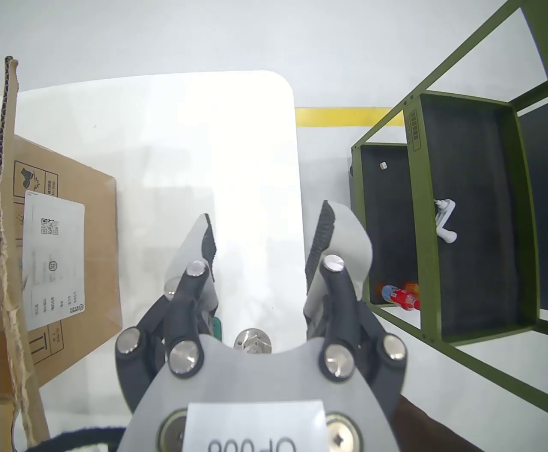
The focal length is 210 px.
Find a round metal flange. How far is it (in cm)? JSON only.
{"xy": [254, 341], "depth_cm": 28.8}
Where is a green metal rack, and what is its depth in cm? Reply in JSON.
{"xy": [465, 154], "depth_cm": 54.8}
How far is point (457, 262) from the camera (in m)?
0.519
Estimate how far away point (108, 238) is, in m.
0.288
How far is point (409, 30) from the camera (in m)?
1.068
